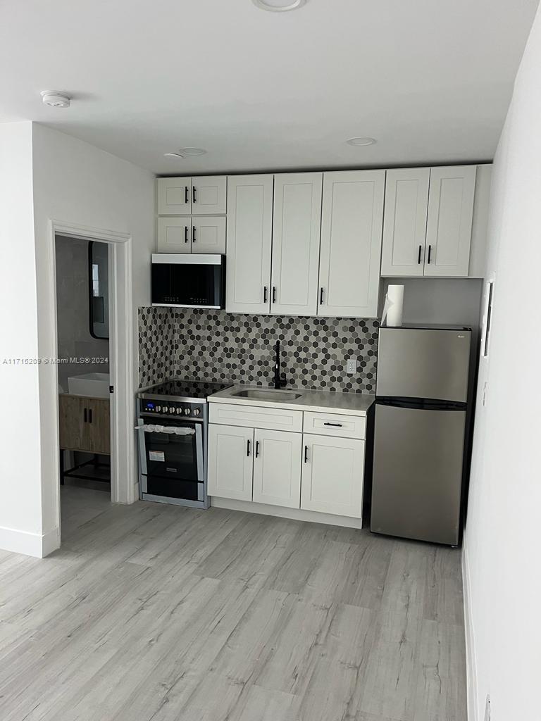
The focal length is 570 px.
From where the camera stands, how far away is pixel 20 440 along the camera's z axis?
3.49 meters

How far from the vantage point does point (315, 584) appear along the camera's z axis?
331 cm

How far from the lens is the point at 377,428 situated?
3.83 meters

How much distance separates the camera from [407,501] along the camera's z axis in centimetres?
382

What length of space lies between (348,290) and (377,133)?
1182 mm

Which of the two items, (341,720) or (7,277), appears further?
(7,277)

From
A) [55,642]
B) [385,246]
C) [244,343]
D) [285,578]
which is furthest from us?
[244,343]

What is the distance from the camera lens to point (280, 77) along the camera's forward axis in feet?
7.99

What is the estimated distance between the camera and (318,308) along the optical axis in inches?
166

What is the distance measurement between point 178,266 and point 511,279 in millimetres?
2963

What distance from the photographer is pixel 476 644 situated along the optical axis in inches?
91.1

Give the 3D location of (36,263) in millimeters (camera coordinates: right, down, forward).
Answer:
(-1361, -563, 3283)

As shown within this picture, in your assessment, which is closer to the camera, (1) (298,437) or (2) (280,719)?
(2) (280,719)

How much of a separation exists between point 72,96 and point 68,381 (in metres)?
2.73

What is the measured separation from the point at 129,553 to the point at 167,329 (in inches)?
77.7

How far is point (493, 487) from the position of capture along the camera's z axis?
206 centimetres

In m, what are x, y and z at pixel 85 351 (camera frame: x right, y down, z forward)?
(-1.70, -0.08, 5.19)

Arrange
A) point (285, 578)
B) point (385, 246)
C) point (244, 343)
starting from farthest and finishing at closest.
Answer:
point (244, 343) → point (385, 246) → point (285, 578)

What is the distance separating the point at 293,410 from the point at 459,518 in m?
1.33

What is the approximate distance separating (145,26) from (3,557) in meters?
3.08

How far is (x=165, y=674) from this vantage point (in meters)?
2.49

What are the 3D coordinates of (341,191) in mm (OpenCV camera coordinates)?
(507, -1209, 4051)

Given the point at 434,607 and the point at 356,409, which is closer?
the point at 434,607
